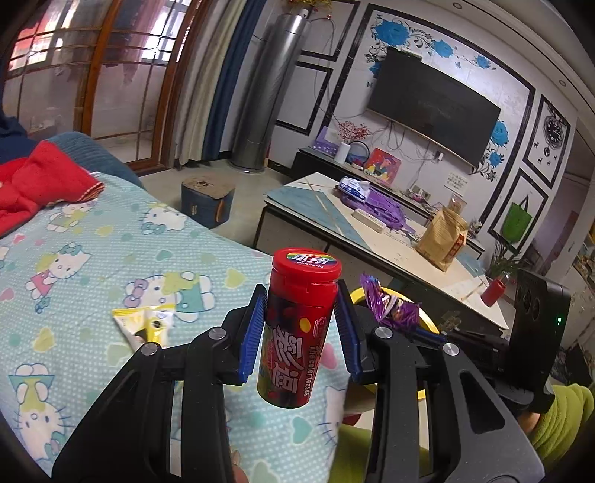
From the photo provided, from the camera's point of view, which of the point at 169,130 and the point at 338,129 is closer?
the point at 169,130

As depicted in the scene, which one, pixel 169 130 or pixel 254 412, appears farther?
pixel 169 130

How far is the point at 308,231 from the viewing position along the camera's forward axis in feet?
2.920

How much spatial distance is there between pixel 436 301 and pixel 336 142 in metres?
1.857

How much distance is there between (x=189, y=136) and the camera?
1.704 metres

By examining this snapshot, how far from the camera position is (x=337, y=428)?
176 millimetres

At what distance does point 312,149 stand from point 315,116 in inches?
16.74

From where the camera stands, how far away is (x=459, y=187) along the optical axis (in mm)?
1824

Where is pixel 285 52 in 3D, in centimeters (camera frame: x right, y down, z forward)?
(-11.8, -180.0, 170.7)

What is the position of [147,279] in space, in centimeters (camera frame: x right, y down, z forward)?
(-19.6, 5.6, 25.1)

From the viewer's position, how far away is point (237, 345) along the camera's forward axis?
7.1 centimetres

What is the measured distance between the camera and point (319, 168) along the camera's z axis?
195.2 cm

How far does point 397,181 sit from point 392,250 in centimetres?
147.7

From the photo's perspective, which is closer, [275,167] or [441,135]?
[441,135]

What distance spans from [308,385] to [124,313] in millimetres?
206

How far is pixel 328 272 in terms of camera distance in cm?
10.4

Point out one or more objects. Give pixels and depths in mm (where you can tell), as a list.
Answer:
- low coffee table [376, 237]: 930 mm
- light blue cartoon-cat sheet [93, 260]
- yellow-white wrapper [145, 323]: 180 mm
- red candy tube [295, 330]: 99 mm

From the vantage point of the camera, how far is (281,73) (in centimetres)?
184.0
